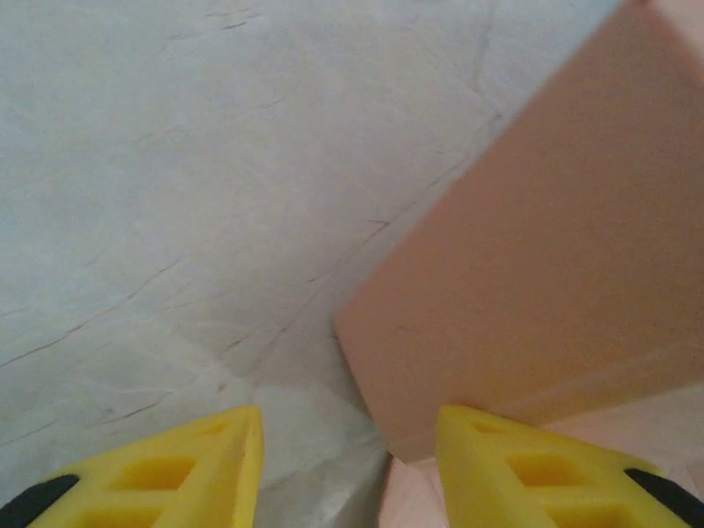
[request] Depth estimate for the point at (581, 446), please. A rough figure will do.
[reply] 0.07 m
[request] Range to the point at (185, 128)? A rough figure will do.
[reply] 0.12 m
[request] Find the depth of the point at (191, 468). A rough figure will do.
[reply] 0.07 m
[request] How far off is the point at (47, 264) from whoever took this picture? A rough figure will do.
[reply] 0.10 m
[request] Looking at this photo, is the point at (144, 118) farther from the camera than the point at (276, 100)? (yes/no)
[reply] No
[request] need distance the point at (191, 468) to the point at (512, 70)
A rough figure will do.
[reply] 0.23 m
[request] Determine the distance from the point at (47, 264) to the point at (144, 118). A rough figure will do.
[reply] 0.05 m
